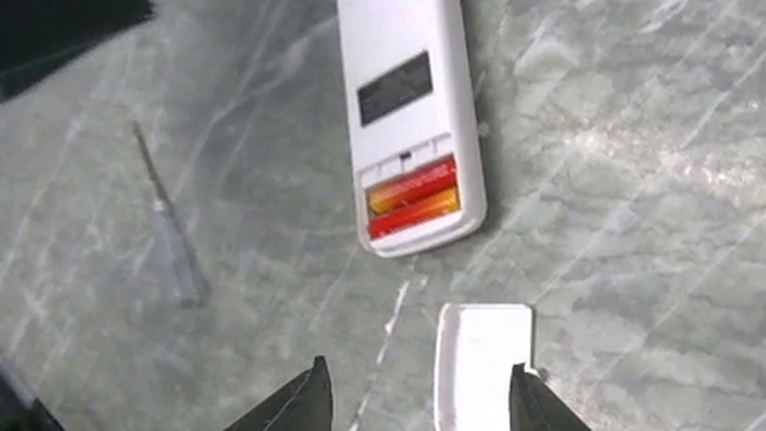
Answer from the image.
Relative to the gripper, is the white remote control at pixel (402,35) on the right or the left in this photo?
=> left
Is the miss distance between the gripper's straight path and the dark label at pixel (402,85) at most 50mm?
=> yes
In the direction the gripper is pointing, would moving 130mm take the fingertips beyond the white remote control at pixel (402,35)?
=> no
